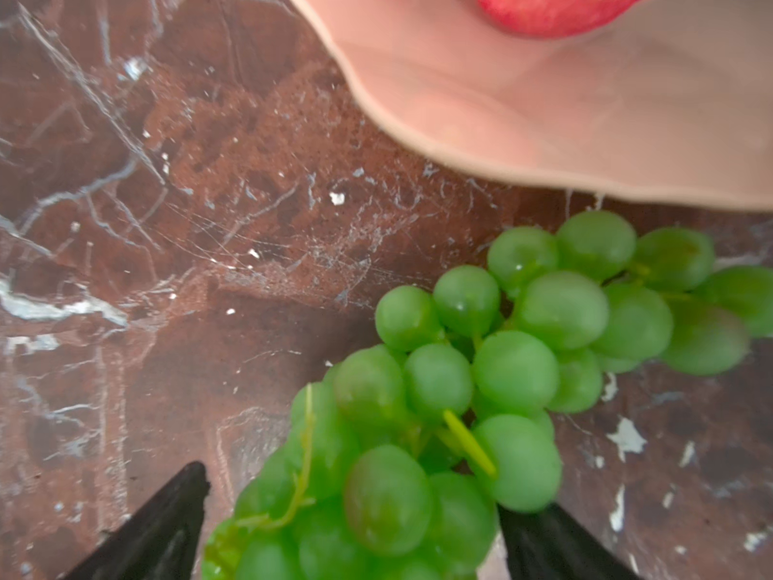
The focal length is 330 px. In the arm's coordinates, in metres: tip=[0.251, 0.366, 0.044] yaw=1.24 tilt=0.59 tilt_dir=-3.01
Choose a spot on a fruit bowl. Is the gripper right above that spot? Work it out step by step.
Fruit bowl: pixel (668, 107)
Going straight down, the gripper lands at: (367, 435)
Error right in the picture ≈ 0.085 m
Error up in the picture ≈ 0.092 m
Picture right, in the arm's axes = (cos(yaw), sin(yaw)) = (cos(1.24), sin(1.24)) = (0.325, 0.946)
Picture up, in the arm's axes = (-sin(yaw), cos(yaw)) = (-0.946, 0.325)
Move = error right × picture right + error up × picture up = 0.085 × (0.325, 0.946) + 0.092 × (-0.946, 0.325) = (-0.059, 0.110) m
Goal = tip + move = (0.251, 0.366) + (-0.059, 0.110) = (0.192, 0.476) m
Distance to move = √((-0.059)² + 0.110²) = 0.125 m
Lined up (within 0.02 m)? 0.125 ≥ 0.02, so no
